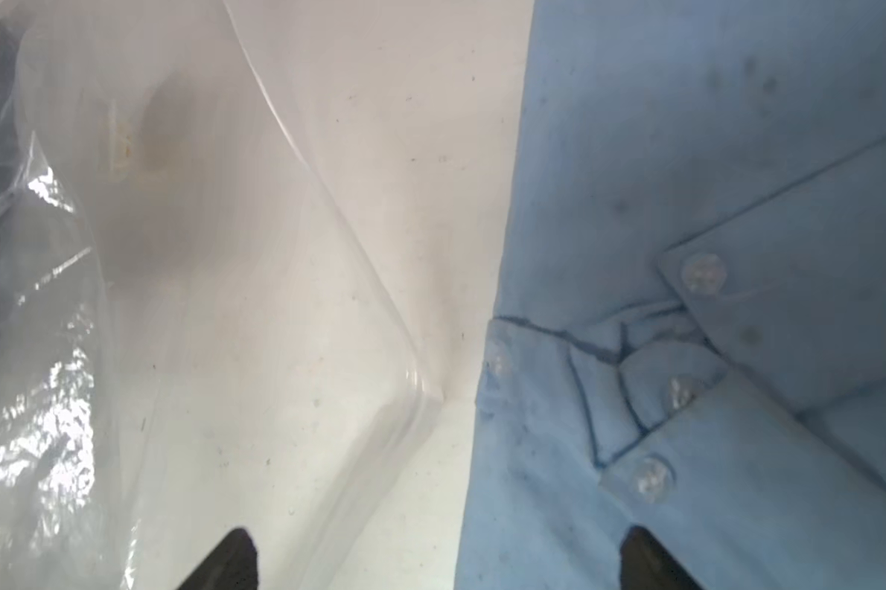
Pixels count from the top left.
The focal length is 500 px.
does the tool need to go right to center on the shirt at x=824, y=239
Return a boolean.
true
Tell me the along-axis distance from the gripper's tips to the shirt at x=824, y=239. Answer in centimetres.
6.2
